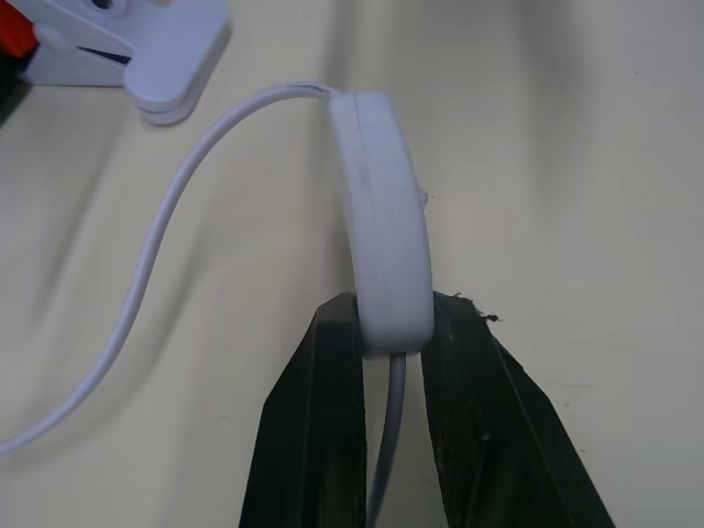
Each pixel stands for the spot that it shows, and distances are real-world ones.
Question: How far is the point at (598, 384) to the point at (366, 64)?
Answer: 6.0 inches

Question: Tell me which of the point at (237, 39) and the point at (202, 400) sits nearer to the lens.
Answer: the point at (202, 400)

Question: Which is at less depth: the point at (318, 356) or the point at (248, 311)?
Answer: the point at (318, 356)

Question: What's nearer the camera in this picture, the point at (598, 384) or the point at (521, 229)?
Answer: the point at (598, 384)

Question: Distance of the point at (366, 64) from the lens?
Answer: 7.4 inches

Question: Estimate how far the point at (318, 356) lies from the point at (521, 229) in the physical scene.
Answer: 3.9 inches

